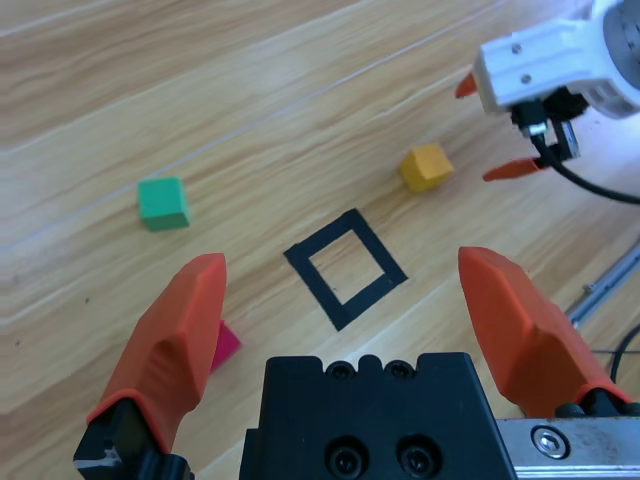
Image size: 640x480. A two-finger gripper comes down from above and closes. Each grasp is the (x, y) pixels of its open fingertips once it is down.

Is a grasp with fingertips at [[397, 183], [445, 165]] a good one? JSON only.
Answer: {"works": true}

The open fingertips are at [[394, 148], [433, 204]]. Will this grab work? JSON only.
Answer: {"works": true}

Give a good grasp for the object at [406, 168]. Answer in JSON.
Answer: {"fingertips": [[392, 184], [454, 174]]}

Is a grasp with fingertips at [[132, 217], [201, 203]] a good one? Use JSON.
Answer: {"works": true}

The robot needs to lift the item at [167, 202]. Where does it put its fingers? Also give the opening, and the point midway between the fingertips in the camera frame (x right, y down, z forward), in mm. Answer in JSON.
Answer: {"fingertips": [[135, 213], [197, 204]], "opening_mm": 63, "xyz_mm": [-160, -36, 414]}

